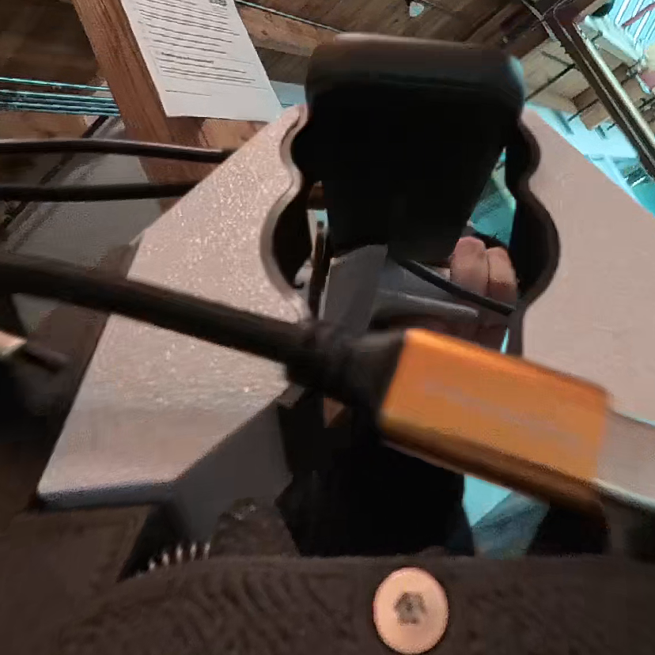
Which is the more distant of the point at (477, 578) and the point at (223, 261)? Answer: The point at (223, 261).
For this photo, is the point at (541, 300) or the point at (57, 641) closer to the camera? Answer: The point at (57, 641).
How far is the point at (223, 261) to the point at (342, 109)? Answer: About 4.8 centimeters.
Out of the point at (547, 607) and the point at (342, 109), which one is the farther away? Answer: The point at (342, 109).
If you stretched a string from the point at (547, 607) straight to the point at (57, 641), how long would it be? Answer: About 3.7 centimeters.
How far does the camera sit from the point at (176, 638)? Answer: About 5.8 centimeters.
